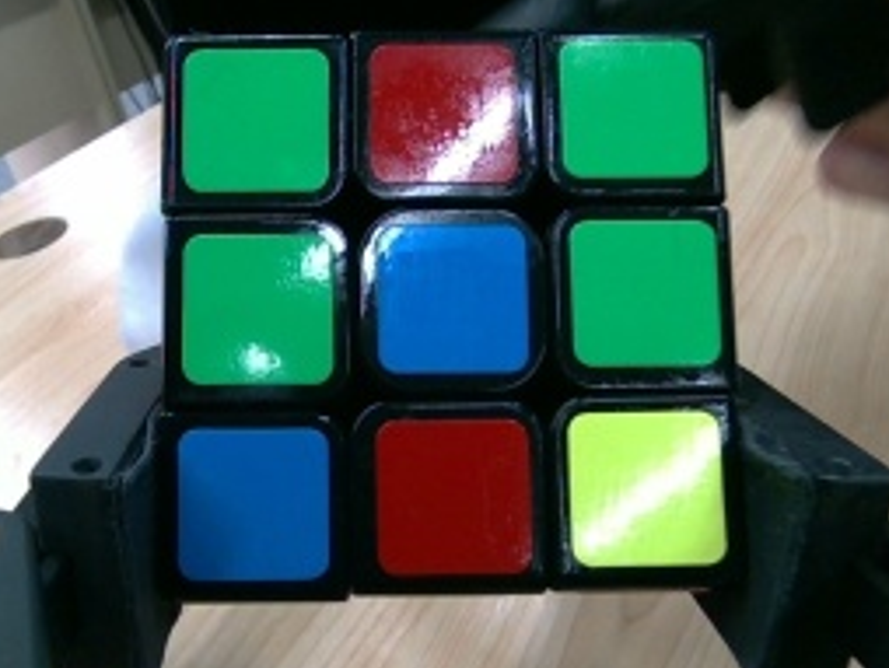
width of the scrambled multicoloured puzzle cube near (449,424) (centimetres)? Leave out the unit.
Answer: 5.9
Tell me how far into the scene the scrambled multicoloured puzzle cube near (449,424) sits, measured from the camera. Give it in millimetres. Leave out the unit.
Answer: 77
